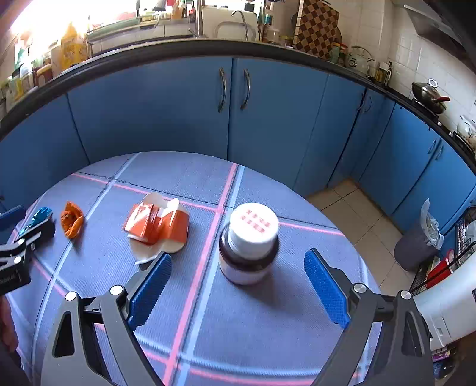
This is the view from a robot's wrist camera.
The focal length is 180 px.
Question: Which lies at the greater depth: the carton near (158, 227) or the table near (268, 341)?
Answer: The carton

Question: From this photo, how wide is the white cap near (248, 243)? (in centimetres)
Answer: About 2.8 centimetres

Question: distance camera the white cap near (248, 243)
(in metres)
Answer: About 0.104 metres

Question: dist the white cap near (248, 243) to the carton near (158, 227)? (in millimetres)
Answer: About 90 millimetres

